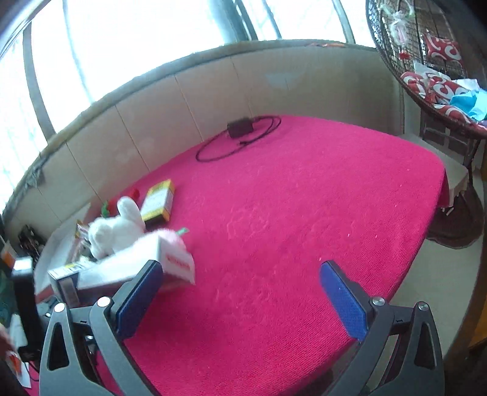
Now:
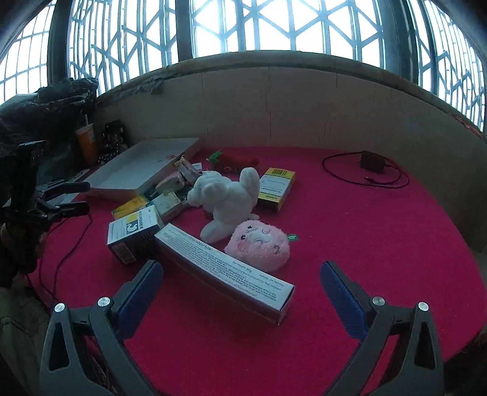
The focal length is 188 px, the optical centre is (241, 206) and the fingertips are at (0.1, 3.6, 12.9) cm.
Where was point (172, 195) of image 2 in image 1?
[83, 259]
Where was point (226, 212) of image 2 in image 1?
[121, 246]
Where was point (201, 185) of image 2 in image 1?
[92, 236]
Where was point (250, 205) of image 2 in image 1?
[138, 229]
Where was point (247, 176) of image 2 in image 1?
[123, 207]
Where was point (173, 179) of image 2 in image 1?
[80, 247]
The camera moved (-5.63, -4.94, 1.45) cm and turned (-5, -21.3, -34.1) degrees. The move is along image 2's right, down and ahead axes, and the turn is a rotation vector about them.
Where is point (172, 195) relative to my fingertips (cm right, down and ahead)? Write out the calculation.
In image 1: (83, 259)
Lens distortion: too large to triangulate
Depth ~ 29.9 cm
Right of the camera ~ -11.6 cm
Down from the camera ~ -1.8 cm
From the fingertips = (right, down, depth) - fingertips = (-11.6, -1.8, 29.9) - (0.1, 3.6, 12.9) = (-11.7, -5.4, 17.0) cm
Between the fingers? no
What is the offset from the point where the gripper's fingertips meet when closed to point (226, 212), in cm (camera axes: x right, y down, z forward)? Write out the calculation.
In image 1: (121, 246)
Lens distortion: too large to triangulate
Depth ~ 25.1 cm
Right of the camera = (x - centre x) * depth / focal length = (226 - 241) * 25.1 / 188 = -2.0 cm
Down from the camera = (y - centre y) * depth / focal length = (212 - 206) * 25.1 / 188 = 0.8 cm
From the fingertips = (right, down, depth) - fingertips = (-2.0, 0.8, 25.1) - (0.1, 3.6, 12.9) = (-2.1, -2.8, 12.2) cm
Between the fingers? no
